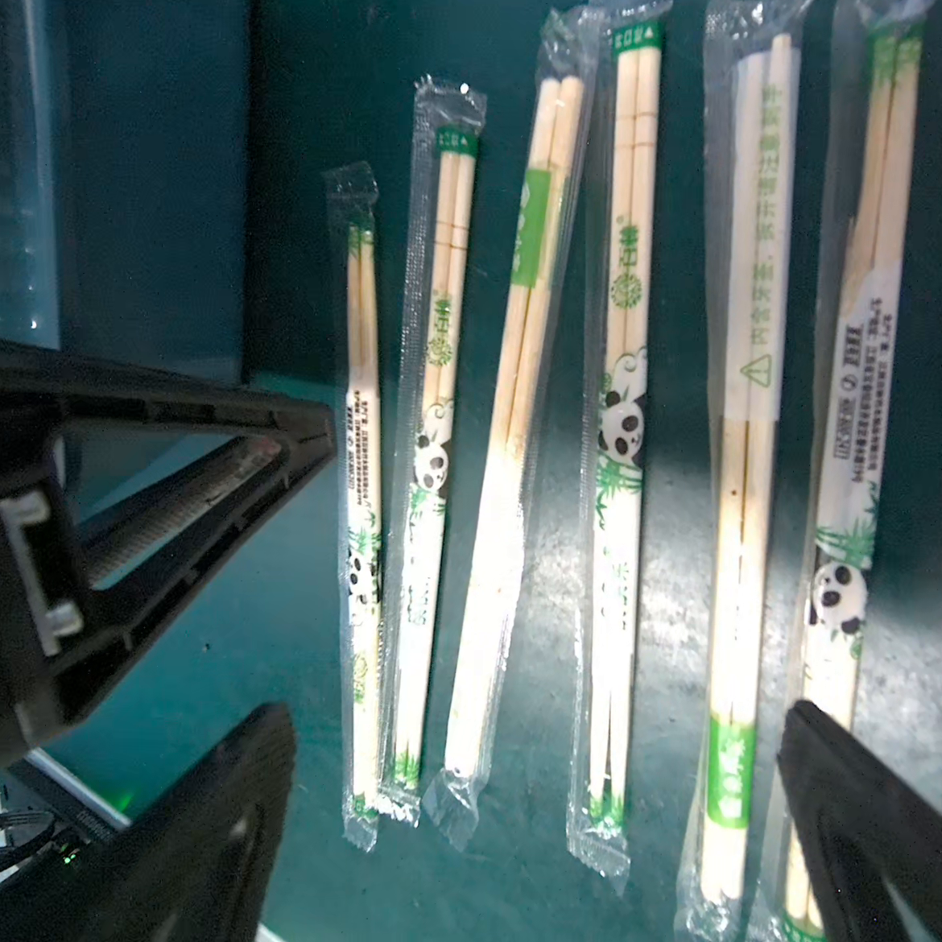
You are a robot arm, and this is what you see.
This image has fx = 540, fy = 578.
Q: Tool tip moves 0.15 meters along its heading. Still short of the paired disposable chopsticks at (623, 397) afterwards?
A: No
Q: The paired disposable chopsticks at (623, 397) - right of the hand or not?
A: Yes
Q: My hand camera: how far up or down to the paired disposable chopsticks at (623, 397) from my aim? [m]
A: Up: 0.035 meters
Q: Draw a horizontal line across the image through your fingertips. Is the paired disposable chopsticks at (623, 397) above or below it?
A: Above
